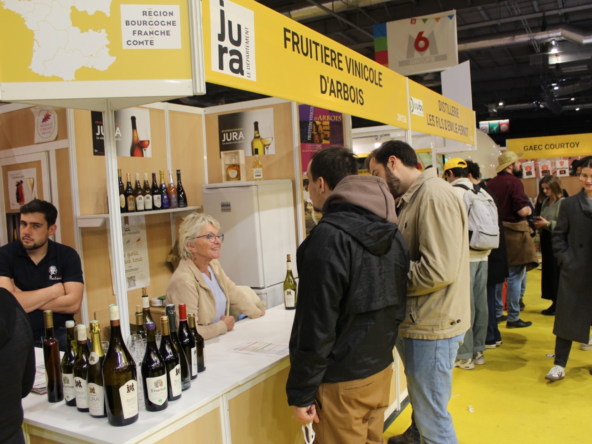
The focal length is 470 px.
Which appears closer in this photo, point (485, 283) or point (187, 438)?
point (187, 438)

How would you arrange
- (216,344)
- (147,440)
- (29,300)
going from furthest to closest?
(29,300)
(216,344)
(147,440)

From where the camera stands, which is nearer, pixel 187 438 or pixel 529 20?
pixel 187 438

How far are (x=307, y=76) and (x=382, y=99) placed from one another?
3.48ft

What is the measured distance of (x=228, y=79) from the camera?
6.18ft

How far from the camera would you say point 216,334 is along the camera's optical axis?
2.40 meters

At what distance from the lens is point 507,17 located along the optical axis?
9.43m

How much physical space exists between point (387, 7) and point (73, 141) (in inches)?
288

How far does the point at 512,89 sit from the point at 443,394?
17376 mm

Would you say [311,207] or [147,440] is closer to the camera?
[147,440]

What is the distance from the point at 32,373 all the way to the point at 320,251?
102 centimetres

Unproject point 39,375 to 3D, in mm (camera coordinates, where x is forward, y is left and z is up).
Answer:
(2075, 1114, -666)

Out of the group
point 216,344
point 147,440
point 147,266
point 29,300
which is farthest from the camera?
point 147,266

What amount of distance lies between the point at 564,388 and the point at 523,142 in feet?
34.9

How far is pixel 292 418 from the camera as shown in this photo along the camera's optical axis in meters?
2.16

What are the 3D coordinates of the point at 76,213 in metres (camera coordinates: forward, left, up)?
(3.59, 1.65, 0.06)

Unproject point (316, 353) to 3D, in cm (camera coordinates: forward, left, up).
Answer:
(157, -7, -44)

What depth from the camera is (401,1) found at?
868 centimetres

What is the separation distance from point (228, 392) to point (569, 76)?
55.1 feet

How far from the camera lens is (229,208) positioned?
3.86m

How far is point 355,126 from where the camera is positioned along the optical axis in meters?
21.0

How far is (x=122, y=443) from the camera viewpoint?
1.39 meters

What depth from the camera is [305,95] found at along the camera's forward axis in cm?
238
